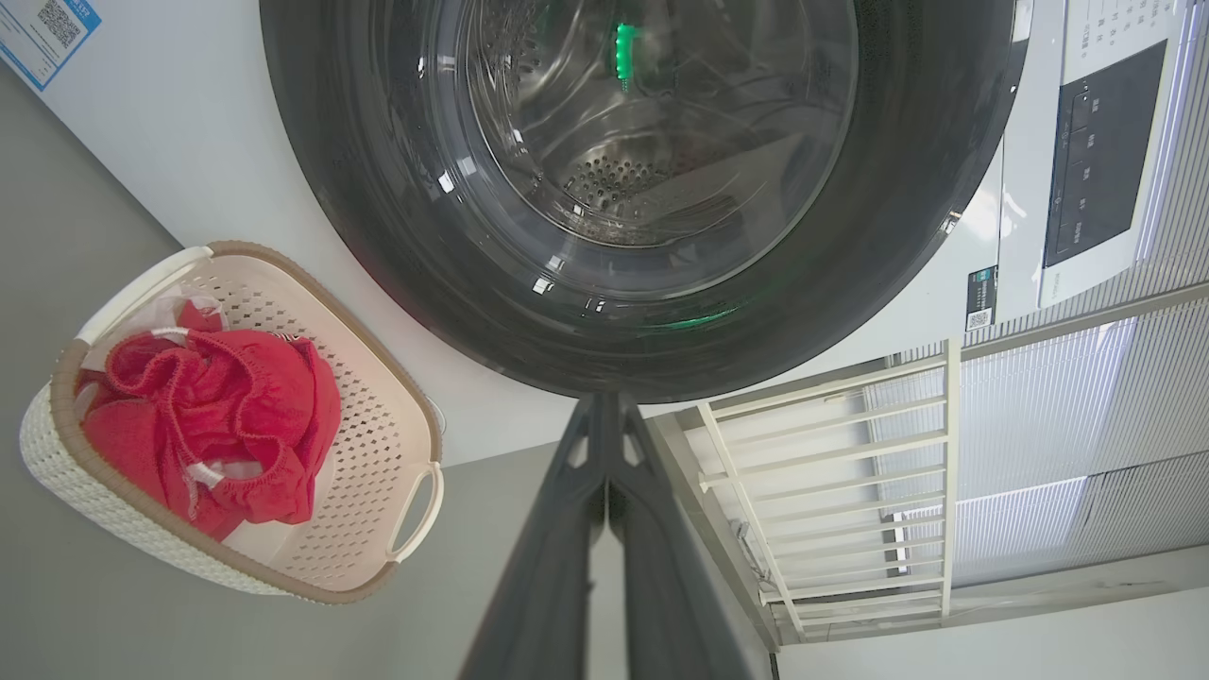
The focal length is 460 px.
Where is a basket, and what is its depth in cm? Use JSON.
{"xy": [325, 560], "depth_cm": 40.9}
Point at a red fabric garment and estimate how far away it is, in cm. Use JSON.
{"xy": [224, 399], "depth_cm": 33.3}
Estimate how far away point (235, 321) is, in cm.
41.4
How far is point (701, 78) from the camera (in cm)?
34.7
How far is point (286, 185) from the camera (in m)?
0.380
